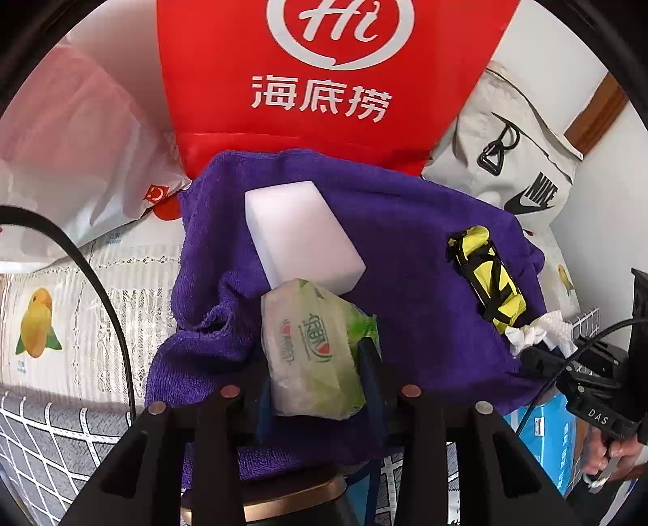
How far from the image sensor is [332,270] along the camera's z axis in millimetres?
136

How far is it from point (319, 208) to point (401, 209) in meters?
0.101

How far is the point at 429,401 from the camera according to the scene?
7.0cm

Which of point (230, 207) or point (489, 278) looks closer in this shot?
point (230, 207)

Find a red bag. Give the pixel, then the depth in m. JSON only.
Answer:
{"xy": [324, 81], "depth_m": 0.123}

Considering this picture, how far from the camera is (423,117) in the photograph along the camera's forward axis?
5.89 inches

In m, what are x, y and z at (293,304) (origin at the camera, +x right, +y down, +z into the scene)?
(-0.012, 0.011, 0.116)

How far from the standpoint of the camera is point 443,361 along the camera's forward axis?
168mm

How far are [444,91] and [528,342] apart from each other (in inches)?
8.36

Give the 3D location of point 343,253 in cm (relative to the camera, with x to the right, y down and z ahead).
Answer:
(1.4, -1.6, 14.2)

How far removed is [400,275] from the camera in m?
0.192

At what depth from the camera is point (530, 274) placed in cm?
20.6

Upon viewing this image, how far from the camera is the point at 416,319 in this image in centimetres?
18.0

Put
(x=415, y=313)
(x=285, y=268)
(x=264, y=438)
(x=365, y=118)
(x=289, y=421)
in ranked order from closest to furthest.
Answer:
(x=264, y=438), (x=289, y=421), (x=285, y=268), (x=365, y=118), (x=415, y=313)

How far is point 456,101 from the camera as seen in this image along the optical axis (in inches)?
5.16

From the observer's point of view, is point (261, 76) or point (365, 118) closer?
point (261, 76)

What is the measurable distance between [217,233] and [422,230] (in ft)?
0.581

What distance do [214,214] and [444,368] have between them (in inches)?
7.87

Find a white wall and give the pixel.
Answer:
(608, 194)

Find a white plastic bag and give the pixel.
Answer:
[81,134]
